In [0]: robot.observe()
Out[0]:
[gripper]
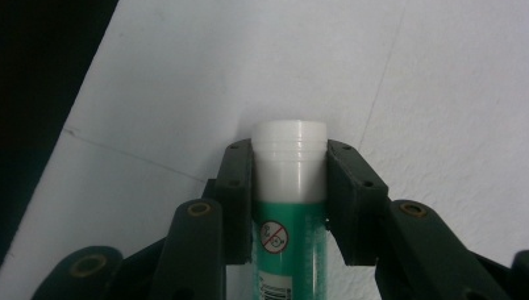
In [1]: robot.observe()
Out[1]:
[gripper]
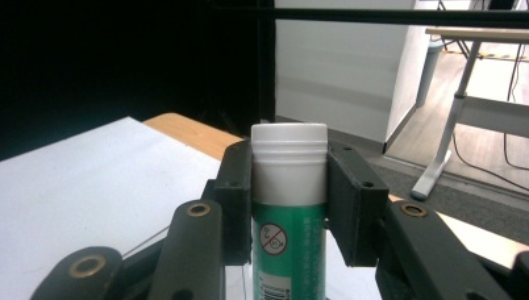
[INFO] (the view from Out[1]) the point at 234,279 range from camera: 0.260 meters
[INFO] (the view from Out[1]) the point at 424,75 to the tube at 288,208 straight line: 2.478 meters
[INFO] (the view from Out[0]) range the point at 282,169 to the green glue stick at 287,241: 0.022 meters
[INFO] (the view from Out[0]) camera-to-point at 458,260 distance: 0.055 meters
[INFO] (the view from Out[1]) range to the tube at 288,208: 0.090 meters
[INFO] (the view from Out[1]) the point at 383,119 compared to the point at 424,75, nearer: the point at 383,119
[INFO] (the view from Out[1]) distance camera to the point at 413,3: 1.310 meters
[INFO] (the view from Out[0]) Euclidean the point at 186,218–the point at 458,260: 0.057 meters
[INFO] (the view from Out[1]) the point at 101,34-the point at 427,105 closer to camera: the point at 101,34
